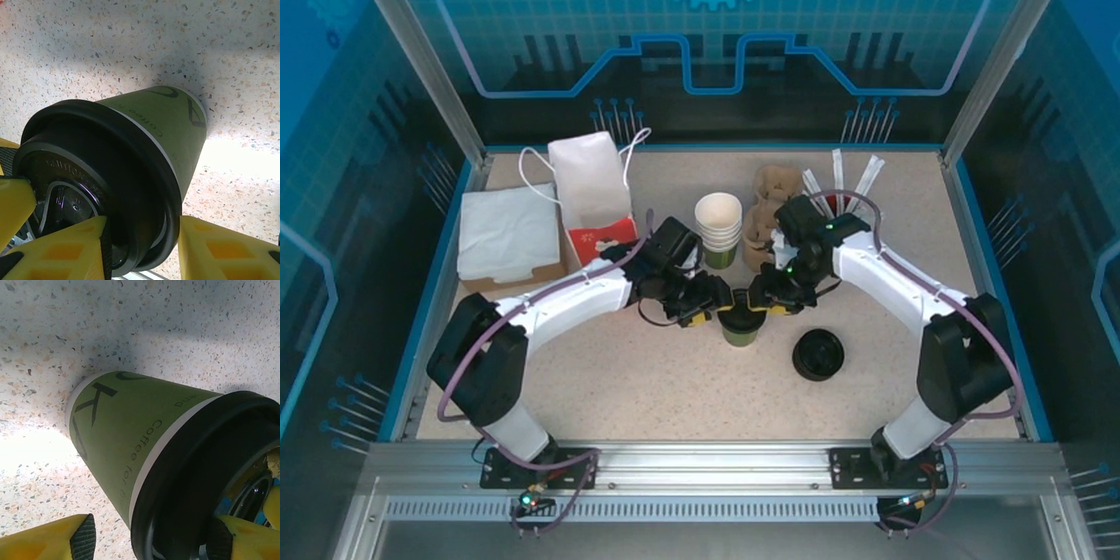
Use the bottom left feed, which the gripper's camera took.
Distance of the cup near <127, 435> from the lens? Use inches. ~4in
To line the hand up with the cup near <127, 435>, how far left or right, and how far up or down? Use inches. left 0in, up 1in
